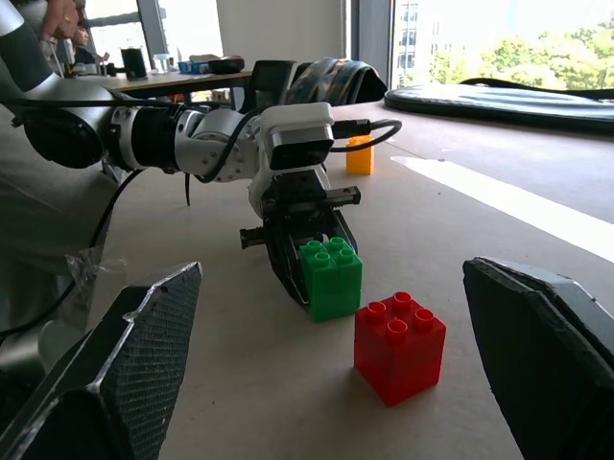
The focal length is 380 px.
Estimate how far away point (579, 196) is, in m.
0.347
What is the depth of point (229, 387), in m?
0.191
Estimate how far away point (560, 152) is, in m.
0.460
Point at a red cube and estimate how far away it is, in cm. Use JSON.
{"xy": [399, 346], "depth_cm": 16.2}
